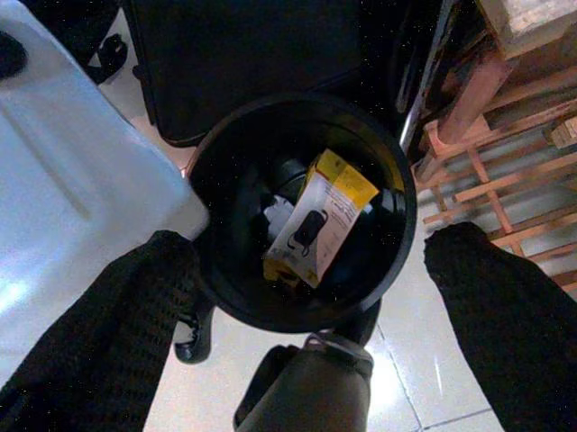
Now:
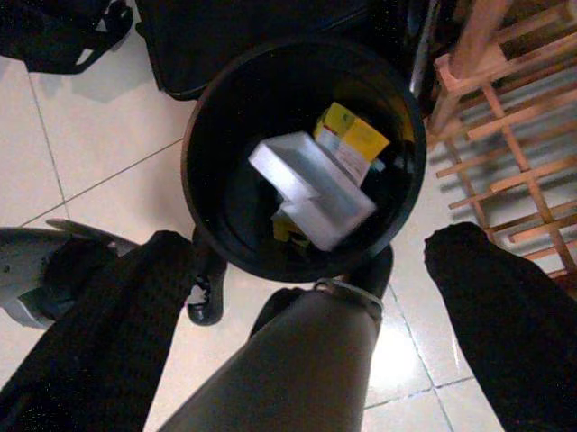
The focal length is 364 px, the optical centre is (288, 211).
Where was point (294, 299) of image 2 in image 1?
[289, 359]
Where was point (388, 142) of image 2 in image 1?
[377, 191]
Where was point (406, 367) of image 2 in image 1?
[393, 408]
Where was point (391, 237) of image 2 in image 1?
[383, 290]
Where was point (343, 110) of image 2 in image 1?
[335, 157]
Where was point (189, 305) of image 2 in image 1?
[176, 344]
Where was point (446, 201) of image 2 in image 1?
hidden
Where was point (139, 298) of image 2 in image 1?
on the gripper
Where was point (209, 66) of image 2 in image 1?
[207, 114]
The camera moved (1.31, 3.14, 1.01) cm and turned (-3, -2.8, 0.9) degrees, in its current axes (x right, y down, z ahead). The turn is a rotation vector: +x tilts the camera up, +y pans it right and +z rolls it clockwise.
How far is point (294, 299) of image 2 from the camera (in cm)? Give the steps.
Same point in image 1: (289, 359)
Lens distortion: small
With the camera's turn undone = (289, 359) rotated by (3, 2.8, -0.9) degrees = (309, 337)
Parallax in y = 337 − 299 = 38 px
Pixels from centre = 337 − 211 = 126 px
Depth = (focal length × move down − pixels from centre × move ahead) ÷ parallax = (364 × 3.14 − 126 × 1.01) ÷ 38 = (1142.96 − 127.26) ÷ 38 = 1015.7 ÷ 38 = 26.7 cm
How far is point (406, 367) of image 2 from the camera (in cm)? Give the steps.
Same point in image 1: (393, 408)
Lens distortion: small
With the camera's turn undone = (393, 408) rotated by (3, 2.8, -0.9) degrees = (412, 385)
Parallax in y = 385 − 367 = 18 px
Pixels from centre = 385 − 211 = 174 px
Depth = (focal length × move down − pixels from centre × move ahead) ÷ parallax = (364 × 3.14 − 174 × 1.01) ÷ 18 = (1142.96 − 175.74) ÷ 18 = 967.22 ÷ 18 = 53.7 cm
